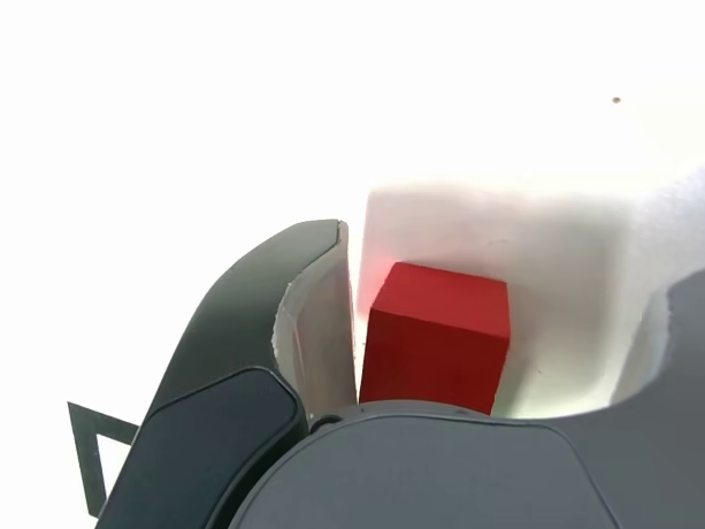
farther-by the point at (268, 220) vs the red cube at pixel (438, 340) (millimetres): 52
camera depth of the point at (269, 87) (millimetres): 159
the point at (91, 94) z-depth (millimetres): 181
